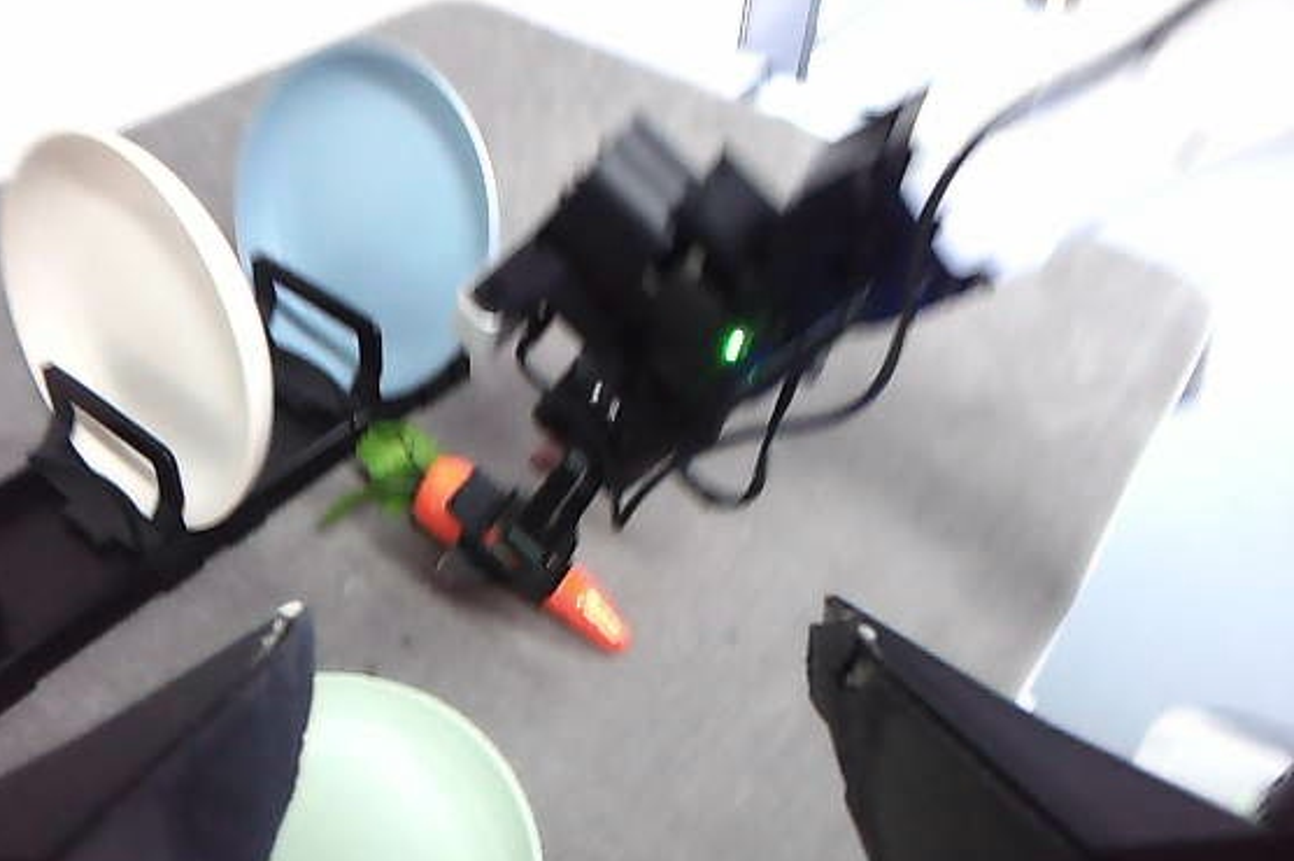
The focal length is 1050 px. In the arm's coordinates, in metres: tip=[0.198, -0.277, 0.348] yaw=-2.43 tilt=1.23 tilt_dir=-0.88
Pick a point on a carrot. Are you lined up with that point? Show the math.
Carrot: pixel (585, 613)
Where the gripper would land if lowered straight down: below the picture
Error right in the picture ~ 0.024 m
Error up in the picture ~ 0.267 m
Picture right, in the arm's axes = (cos(yaw), sin(yaw)) = (cos(-2.43), sin(-2.43)) = (-0.757, -0.653)
Picture up, in the arm's axes = (-sin(yaw), cos(yaw)) = (0.653, -0.757)
Move = error right * picture right + error up * picture up = 0.024 * (-0.757, -0.653) + 0.267 * (0.653, -0.757) = (0.156, -0.218) m
New position = tip + move = (0.198, -0.277) + (0.156, -0.218) = (0.354, -0.495) m
Distance to move = sqrt(0.156**2 + (-0.218)**2) = 0.268 m
Lined up (within 0.02 m)? 0.268 >= 0.02, so no
